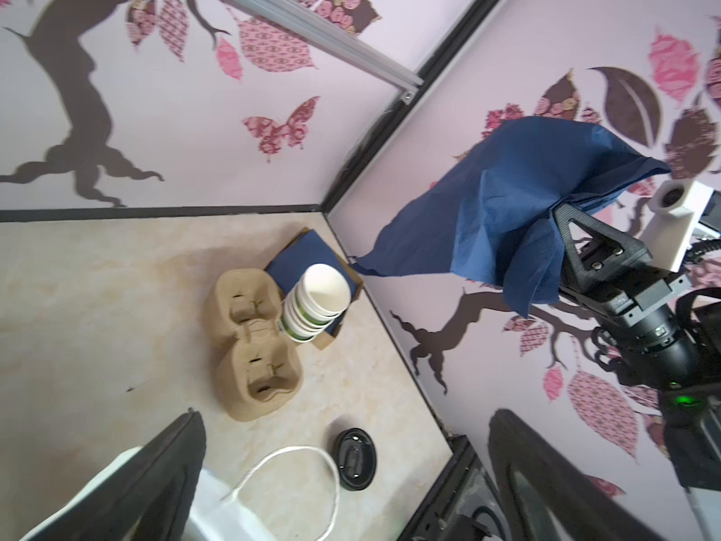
- end effector tip to the blue napkin @ [476, 230] distance (mm): 245
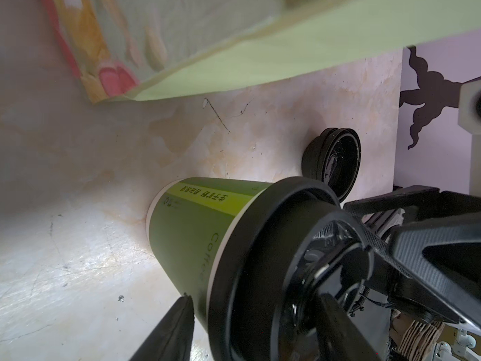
- end effector tip to the green cup distance (mm): 52
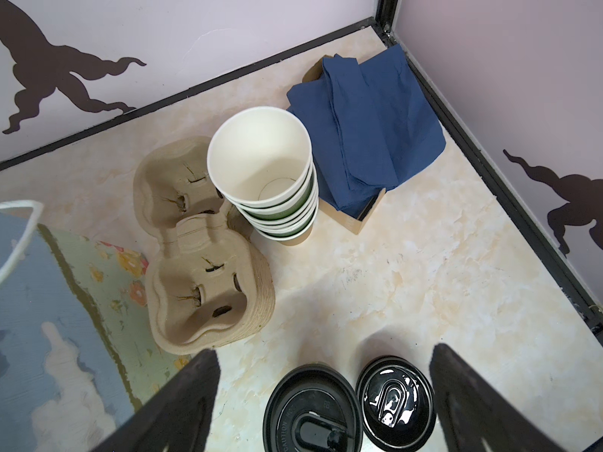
- end effector tip to the blue cloth @ [365, 112] distance (mm): 354
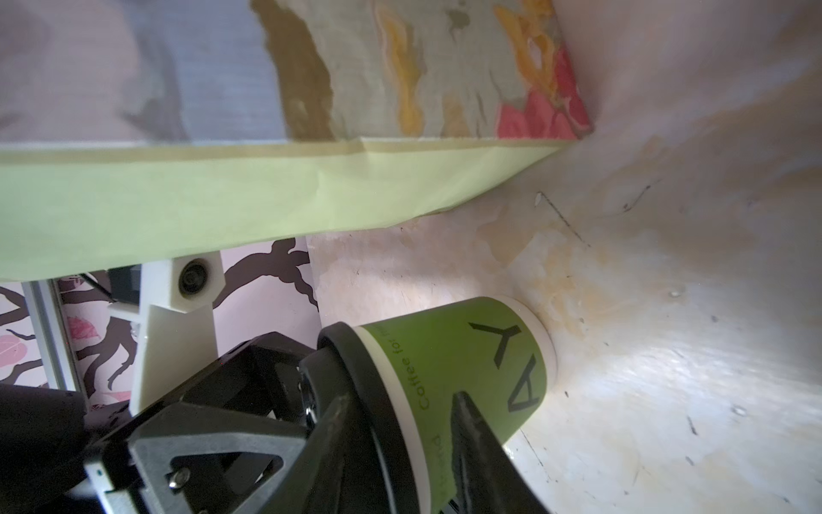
- end effector tip to the black-lidded small green paper cup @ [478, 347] distance (mm): 54
